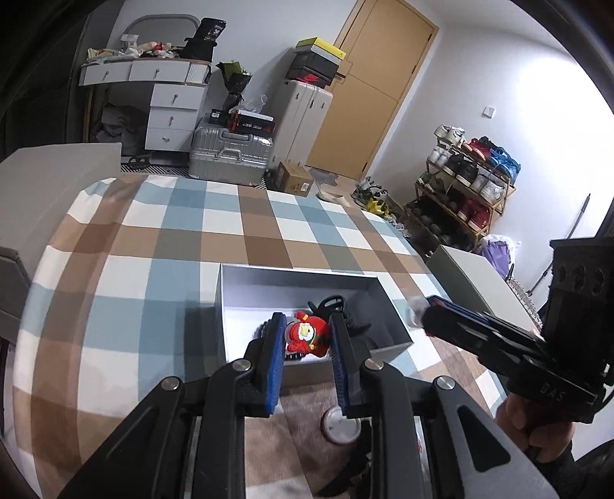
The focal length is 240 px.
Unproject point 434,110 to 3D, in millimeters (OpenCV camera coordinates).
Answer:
(1178, -1404, 1619)

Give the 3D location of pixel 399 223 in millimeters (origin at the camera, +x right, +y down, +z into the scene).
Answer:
(737, -310, 1771)

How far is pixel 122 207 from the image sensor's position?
27.7 centimetres

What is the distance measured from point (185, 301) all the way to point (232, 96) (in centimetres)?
175.8

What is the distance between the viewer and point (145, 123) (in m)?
1.174

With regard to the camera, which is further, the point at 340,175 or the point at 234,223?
the point at 340,175

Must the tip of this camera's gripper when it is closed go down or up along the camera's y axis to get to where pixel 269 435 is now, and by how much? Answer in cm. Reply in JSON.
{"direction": "down", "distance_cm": 11.1}

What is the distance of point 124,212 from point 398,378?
386 mm

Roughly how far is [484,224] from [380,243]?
1.165m

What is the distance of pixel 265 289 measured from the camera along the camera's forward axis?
9.33 inches

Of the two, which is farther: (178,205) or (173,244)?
(178,205)

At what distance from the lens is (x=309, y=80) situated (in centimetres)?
126.6

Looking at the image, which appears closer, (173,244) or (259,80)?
(173,244)

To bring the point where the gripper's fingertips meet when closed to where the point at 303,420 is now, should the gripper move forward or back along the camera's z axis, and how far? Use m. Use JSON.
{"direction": "forward", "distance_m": 0.049}

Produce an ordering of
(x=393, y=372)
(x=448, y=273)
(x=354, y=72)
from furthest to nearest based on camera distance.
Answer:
(x=354, y=72)
(x=448, y=273)
(x=393, y=372)

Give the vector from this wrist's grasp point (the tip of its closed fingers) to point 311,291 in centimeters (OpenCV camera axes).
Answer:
(0.5, -0.2, 12.9)

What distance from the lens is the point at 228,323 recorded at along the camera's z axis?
226mm

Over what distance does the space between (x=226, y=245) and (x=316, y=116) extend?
1435mm

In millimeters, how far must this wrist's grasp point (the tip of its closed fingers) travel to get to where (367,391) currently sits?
65

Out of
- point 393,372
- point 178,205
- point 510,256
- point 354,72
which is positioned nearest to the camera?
point 393,372

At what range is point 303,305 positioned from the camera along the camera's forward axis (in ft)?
0.896

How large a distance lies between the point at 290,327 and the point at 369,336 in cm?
18.7

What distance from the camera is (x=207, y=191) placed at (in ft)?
1.309

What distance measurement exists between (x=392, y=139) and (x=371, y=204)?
1048 mm

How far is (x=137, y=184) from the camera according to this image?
326 millimetres

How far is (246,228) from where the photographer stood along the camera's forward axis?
1.183 ft

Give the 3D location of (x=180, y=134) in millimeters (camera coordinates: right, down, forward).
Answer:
(-823, -834, 1211)
